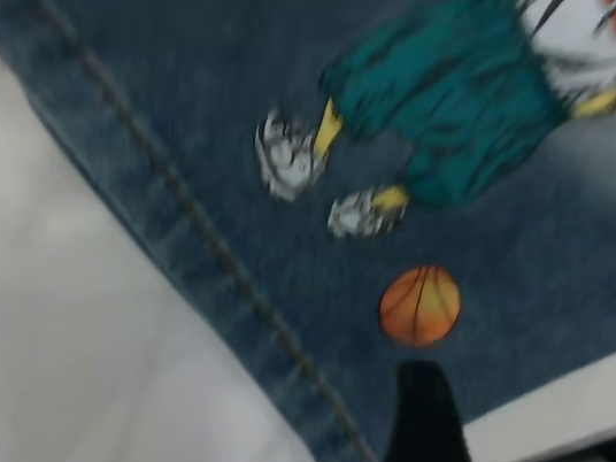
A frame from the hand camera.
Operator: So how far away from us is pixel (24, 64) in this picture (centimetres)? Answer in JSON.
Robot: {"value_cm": 18}
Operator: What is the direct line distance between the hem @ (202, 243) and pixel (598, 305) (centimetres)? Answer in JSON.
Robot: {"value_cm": 14}
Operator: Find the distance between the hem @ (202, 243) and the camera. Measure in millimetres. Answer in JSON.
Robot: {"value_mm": 208}
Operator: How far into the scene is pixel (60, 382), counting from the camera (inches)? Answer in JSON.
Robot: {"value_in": 8}
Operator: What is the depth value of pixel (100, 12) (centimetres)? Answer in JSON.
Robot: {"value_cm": 19}
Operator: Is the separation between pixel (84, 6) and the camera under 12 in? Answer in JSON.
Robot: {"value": true}
